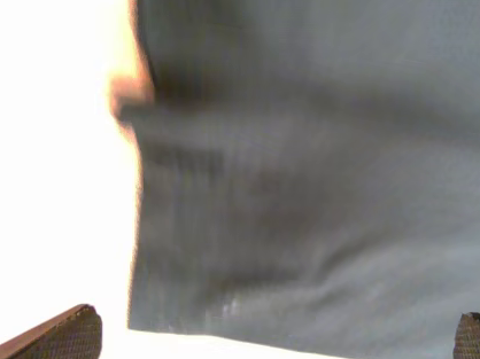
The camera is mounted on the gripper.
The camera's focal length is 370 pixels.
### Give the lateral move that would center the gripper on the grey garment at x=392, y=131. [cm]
5.1 cm to the right.

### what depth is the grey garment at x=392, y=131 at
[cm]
16.7 cm.

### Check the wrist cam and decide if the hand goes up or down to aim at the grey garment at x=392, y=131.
Up.

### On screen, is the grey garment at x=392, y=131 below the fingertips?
No.

